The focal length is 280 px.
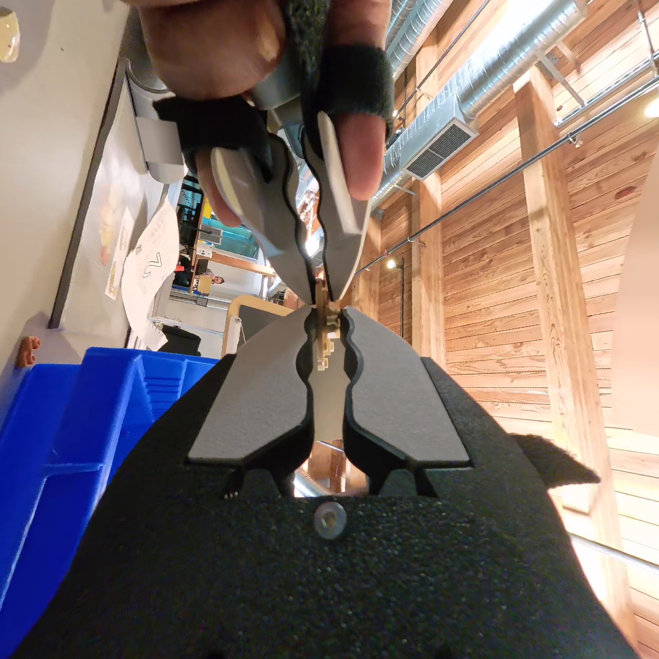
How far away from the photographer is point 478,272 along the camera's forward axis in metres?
2.89

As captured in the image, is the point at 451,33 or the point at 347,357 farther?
the point at 451,33

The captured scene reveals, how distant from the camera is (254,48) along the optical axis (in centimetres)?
8.4

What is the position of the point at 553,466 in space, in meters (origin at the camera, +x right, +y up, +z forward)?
(0.080, -0.049, 0.099)

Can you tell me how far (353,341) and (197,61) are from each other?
0.332ft

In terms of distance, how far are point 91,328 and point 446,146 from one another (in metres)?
3.26

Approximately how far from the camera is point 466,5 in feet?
11.82

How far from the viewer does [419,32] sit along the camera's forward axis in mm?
3717

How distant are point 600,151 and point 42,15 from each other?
3.23 m

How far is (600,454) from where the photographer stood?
175.5 cm

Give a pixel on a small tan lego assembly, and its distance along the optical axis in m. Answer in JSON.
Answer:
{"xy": [323, 342], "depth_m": 0.136}

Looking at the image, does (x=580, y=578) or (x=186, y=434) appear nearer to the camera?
(x=580, y=578)

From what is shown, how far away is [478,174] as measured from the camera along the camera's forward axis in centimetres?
309.1

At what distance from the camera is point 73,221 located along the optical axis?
177 mm

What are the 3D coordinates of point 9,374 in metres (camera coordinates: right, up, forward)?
(-0.164, -0.023, 0.142)

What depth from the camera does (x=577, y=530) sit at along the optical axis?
63.83 inches

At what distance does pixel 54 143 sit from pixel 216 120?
0.11m

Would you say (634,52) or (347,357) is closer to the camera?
(347,357)
